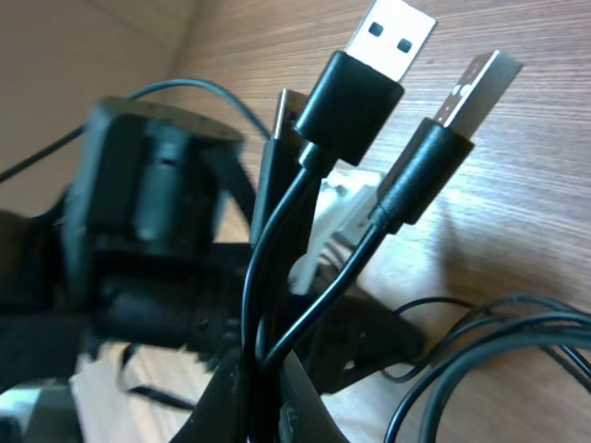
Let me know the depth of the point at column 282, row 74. 47.2 cm.
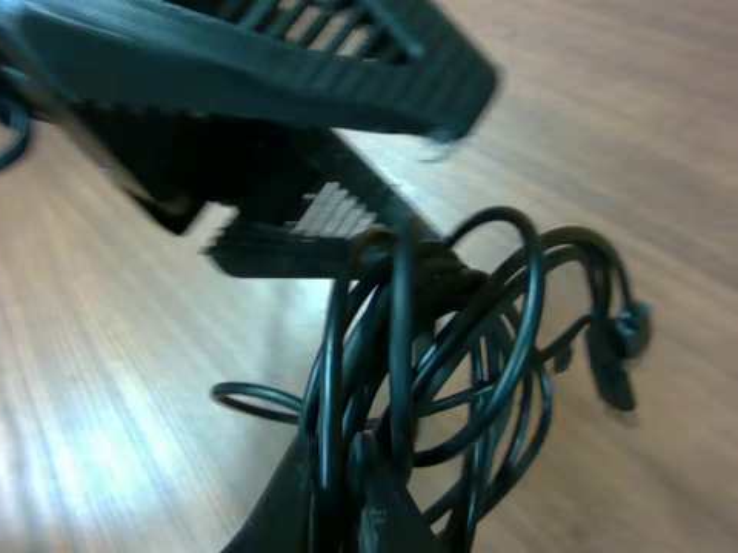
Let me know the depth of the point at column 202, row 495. 30.5 cm.
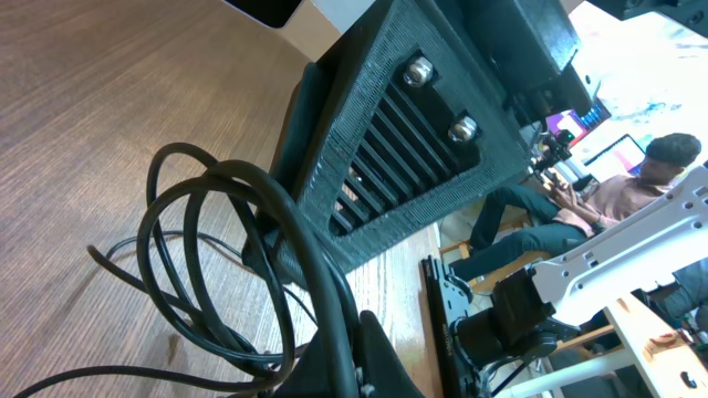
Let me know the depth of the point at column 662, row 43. 203.1 cm.
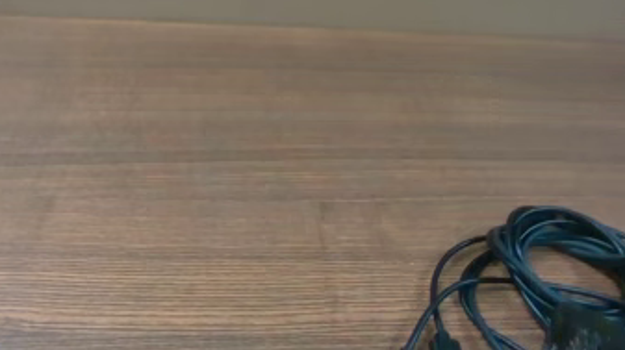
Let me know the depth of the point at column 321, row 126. 46.0 cm.
